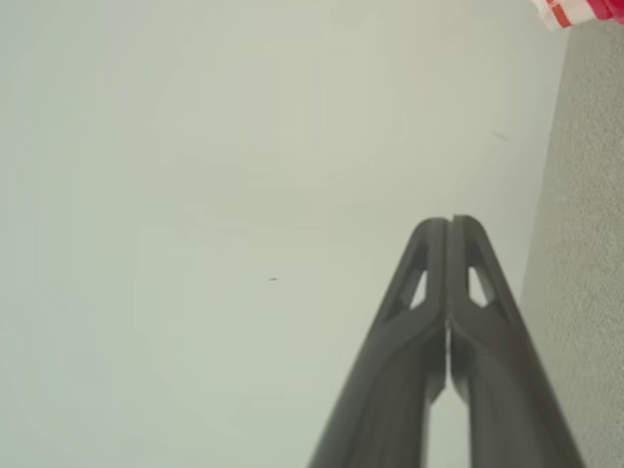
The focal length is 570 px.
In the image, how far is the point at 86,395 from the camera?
2.603 ft

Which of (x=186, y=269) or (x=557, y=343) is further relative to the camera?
(x=186, y=269)

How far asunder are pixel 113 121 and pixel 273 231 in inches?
7.28

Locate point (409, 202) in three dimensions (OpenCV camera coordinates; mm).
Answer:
(104, -34, 610)

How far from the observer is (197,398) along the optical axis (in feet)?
2.55

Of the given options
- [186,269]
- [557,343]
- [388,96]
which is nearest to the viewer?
[557,343]

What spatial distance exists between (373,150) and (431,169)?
0.207 feet

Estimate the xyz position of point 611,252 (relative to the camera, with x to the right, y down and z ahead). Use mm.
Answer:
(153, 10, 267)

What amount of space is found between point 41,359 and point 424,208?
1.613ft

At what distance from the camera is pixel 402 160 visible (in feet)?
1.93

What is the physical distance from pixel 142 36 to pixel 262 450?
0.53m

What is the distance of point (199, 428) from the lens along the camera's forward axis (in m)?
0.80

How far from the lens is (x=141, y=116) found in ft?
2.00

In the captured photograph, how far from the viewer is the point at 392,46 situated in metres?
0.54

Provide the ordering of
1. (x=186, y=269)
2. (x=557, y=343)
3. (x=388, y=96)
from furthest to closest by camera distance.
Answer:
1. (x=186, y=269)
2. (x=388, y=96)
3. (x=557, y=343)

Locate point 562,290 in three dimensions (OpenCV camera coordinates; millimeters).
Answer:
(158, 37, 340)

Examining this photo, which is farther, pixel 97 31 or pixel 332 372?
pixel 332 372

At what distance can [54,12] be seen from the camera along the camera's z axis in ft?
1.88

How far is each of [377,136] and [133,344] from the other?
0.39 m

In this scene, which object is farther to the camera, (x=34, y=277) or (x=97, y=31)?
(x=34, y=277)

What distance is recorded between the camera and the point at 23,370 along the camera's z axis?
78.5cm

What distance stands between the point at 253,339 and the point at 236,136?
0.25 metres

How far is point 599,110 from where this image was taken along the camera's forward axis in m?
0.29
